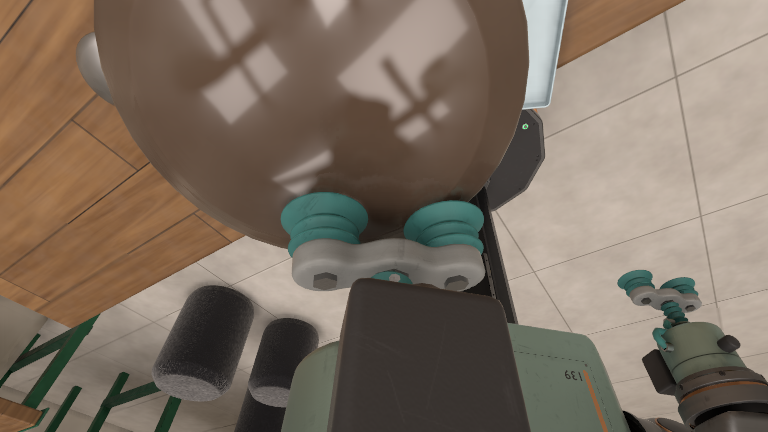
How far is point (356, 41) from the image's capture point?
106 mm

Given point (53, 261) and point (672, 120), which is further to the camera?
point (672, 120)

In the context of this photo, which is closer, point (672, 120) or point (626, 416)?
point (626, 416)

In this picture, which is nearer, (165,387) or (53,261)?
(53,261)

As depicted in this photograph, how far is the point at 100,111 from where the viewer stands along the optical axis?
2.183 ft

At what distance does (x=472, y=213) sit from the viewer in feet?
0.49

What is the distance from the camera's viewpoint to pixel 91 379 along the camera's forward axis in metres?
3.36

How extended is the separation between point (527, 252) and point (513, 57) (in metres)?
2.07

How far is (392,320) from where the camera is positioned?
70 millimetres

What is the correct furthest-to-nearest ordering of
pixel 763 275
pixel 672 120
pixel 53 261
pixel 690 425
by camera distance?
1. pixel 763 275
2. pixel 672 120
3. pixel 53 261
4. pixel 690 425

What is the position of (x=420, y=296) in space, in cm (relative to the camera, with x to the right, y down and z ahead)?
(0.7, 1.6, 7.5)

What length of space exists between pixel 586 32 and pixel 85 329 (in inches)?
111.14

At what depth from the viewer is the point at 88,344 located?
2.94 meters

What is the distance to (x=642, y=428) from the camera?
25.16 inches

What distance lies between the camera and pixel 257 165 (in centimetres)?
12.9

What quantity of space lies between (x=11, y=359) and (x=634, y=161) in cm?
367.4

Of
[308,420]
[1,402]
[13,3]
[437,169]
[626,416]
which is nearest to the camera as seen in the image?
[308,420]

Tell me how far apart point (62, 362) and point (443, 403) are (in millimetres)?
2821

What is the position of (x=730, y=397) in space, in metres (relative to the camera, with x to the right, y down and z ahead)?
(0.258, 0.135, 0.288)

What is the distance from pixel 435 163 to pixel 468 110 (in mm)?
21

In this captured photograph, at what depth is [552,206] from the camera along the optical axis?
1.83 meters

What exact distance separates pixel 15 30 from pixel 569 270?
228.2cm

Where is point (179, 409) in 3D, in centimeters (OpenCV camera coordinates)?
(-197.9, 187.3, 374.2)
